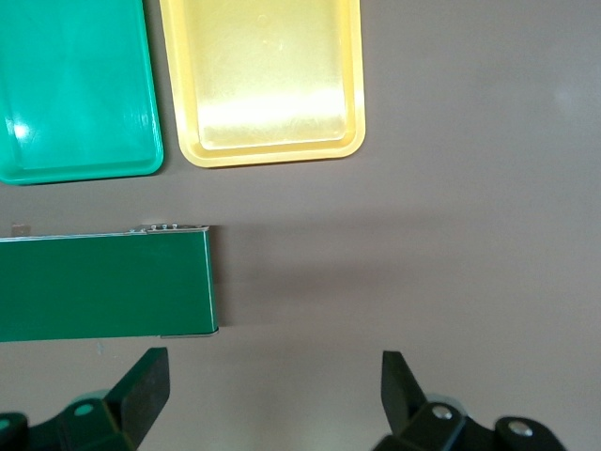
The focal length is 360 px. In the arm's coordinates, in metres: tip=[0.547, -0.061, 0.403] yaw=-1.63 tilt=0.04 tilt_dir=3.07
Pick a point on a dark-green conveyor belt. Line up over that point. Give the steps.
Dark-green conveyor belt: pixel (104, 287)
Where the gripper would land: (293, 225)
Offset right in the picture ~ -0.265 m
Offset up in the picture ~ -0.073 m
Picture right, in the arm's axes = (cos(yaw), sin(yaw)) = (cos(-1.63), sin(-1.63)) = (-0.059, -0.998)
Picture up, in the arm's axes = (-sin(yaw), cos(yaw)) = (0.998, -0.059)
Move = offset right * picture right + offset up * picture up = -0.265 * (-0.059, -0.998) + (-0.073) * (0.998, -0.059) = (-0.057, 0.269) m
Target = tip + move = (0.547, -0.061) + (-0.057, 0.269) = (0.490, 0.208) m
Distance to move = sqrt((-0.057)**2 + 0.269**2) = 0.275 m
Lined up to begin with (within 0.02 m)? 0.275 >= 0.02, so no
